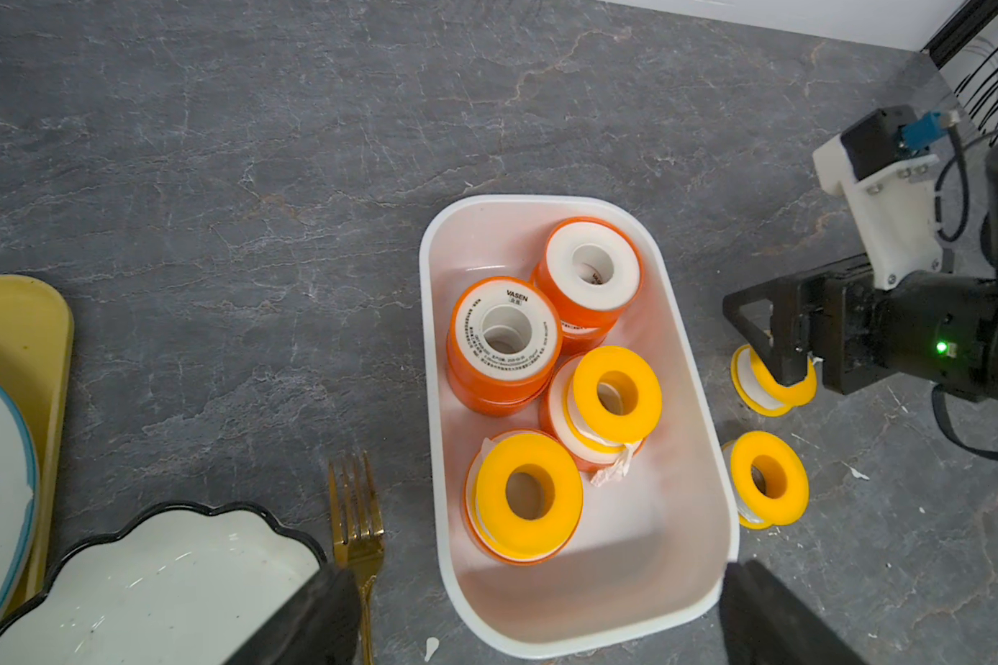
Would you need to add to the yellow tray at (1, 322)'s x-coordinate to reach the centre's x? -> yes
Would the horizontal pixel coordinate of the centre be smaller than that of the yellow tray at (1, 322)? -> no
